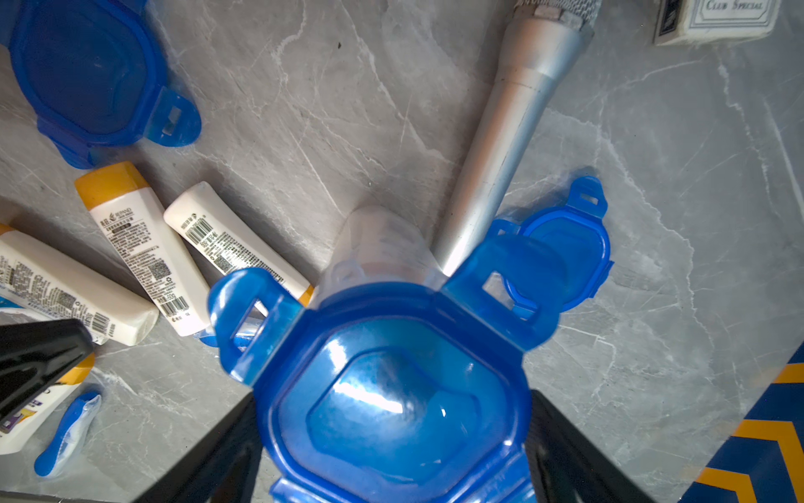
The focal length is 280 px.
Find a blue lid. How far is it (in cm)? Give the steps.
Position in the image: (386, 378)
Endpoints: (224, 369), (521, 369)
Size in the image = 521 - 224 = 297 px
True size ≈ 8.7 cm
Depth = focal length * true size / size in the image = 280 * 8.7 / 297 = 8.2 cm
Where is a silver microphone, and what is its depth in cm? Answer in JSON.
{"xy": [548, 32], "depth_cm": 15.0}
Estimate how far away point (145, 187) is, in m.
0.191
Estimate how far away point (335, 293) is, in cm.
8.0
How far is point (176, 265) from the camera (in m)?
0.200
